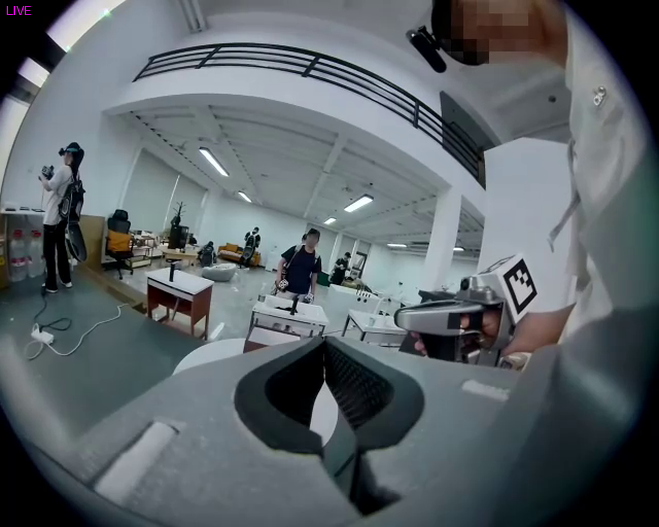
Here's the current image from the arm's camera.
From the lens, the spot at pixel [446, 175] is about 1.5 meters away.
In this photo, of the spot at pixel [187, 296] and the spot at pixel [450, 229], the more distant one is the spot at pixel [450, 229].
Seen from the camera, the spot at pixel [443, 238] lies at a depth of 1.6 meters.
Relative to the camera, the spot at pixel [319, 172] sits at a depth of 2.8 meters.
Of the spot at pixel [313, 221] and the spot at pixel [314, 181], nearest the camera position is the spot at pixel [314, 181].
